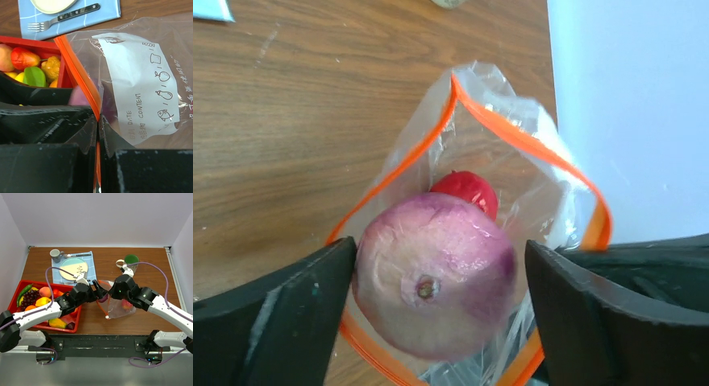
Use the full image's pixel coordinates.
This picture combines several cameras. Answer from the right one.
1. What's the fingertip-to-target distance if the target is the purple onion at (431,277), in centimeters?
2.6
